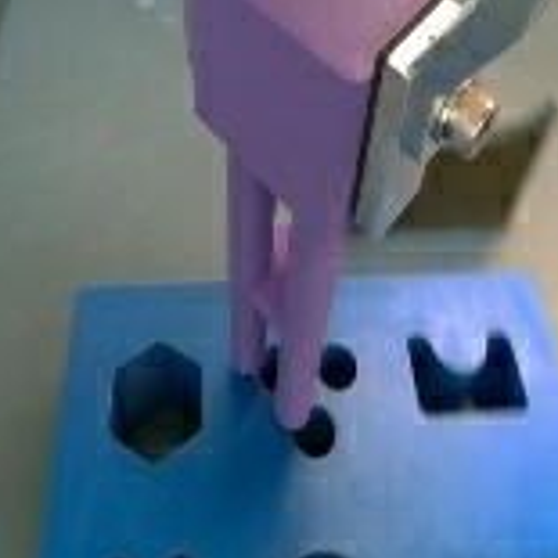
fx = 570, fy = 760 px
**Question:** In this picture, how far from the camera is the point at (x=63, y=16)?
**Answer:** 17.2 in.

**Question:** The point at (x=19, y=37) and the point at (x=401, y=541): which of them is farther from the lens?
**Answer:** The point at (x=19, y=37).

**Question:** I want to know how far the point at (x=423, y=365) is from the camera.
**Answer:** 10.9 in.

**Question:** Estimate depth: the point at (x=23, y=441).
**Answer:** 11.2 in.

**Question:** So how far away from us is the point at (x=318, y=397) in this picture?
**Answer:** 9.9 in.

